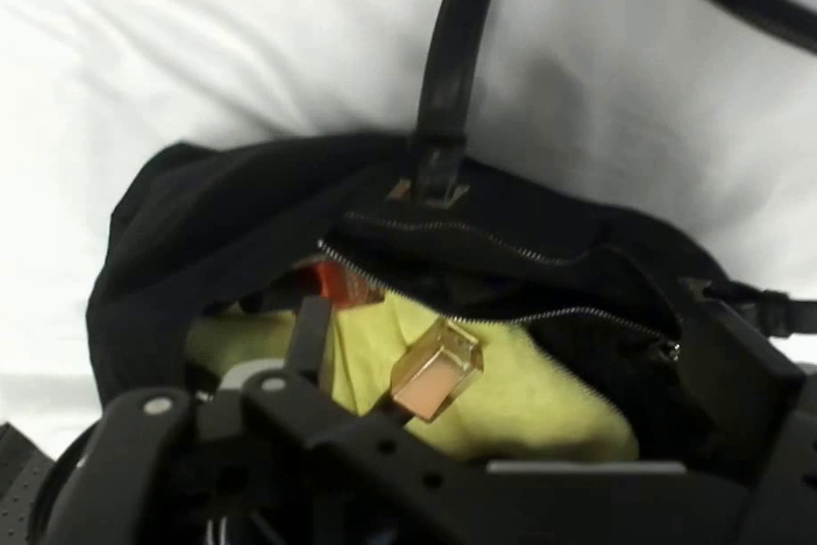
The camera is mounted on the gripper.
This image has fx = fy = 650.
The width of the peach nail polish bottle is 3.5 cm.
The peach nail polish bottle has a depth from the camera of 32.2 cm.
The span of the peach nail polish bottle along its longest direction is 4.9 cm.
